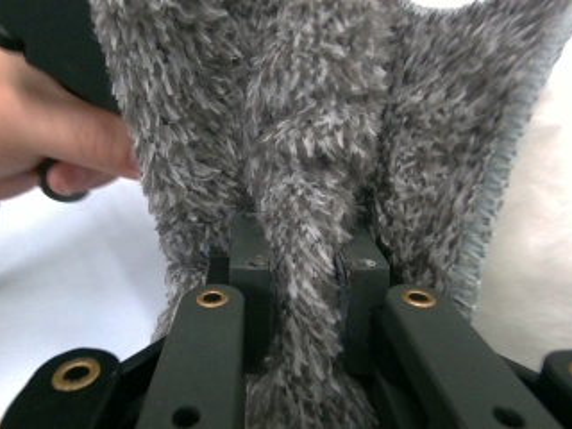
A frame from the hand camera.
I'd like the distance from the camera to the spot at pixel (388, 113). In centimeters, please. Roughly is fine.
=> 10 cm
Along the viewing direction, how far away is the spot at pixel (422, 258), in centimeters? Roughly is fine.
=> 9 cm
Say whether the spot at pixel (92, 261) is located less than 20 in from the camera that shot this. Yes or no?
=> yes
